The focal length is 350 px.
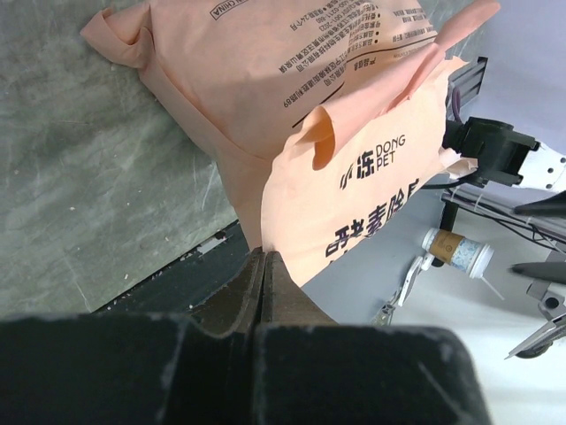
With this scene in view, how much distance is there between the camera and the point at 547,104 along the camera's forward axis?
2.130 feet

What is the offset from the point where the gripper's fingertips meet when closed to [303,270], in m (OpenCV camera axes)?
(0.016, 0.009, 0.018)

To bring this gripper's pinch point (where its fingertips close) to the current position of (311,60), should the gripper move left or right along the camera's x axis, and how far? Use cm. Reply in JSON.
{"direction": "right", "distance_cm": 2.1}

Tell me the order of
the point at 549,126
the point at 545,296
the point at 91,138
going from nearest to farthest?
the point at 91,138 → the point at 549,126 → the point at 545,296

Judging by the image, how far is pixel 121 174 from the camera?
0.720 ft

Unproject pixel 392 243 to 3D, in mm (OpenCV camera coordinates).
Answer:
(221, 58, 692)

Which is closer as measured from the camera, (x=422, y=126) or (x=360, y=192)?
(x=360, y=192)

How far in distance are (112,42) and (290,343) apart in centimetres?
19.4

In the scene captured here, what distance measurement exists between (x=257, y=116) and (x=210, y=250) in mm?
170

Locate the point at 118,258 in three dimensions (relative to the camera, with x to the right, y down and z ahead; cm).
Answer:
(-11.5, 3.1, 24.2)

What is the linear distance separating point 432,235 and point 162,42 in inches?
32.74

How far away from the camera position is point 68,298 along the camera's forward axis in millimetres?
226

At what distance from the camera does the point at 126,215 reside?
0.766 feet

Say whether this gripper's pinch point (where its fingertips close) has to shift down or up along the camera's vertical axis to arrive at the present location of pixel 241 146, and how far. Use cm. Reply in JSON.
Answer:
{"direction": "up", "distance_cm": 5.1}

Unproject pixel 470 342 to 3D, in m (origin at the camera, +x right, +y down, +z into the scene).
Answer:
(0.589, 0.397, 1.069)

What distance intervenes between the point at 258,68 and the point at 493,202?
786mm

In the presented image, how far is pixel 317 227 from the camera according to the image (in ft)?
0.528

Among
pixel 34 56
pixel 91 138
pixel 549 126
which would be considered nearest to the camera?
pixel 34 56

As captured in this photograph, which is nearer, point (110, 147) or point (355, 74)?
point (355, 74)

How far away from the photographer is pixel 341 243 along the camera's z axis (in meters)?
0.181

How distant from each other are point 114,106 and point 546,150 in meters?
0.488

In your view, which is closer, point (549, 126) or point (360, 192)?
point (360, 192)

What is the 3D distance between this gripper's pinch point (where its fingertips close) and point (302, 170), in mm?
39

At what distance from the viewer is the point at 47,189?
0.190m

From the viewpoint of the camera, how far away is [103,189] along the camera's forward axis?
214 mm

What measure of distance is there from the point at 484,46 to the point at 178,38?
710 millimetres

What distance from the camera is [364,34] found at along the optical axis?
0.180 metres
